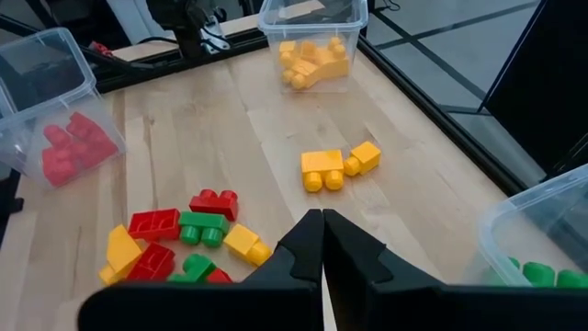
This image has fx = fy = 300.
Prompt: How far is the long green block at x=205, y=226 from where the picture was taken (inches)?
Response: 15.8

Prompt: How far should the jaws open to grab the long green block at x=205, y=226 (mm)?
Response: 36

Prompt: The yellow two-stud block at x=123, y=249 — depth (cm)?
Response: 38.8

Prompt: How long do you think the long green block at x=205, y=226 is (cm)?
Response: 6.1

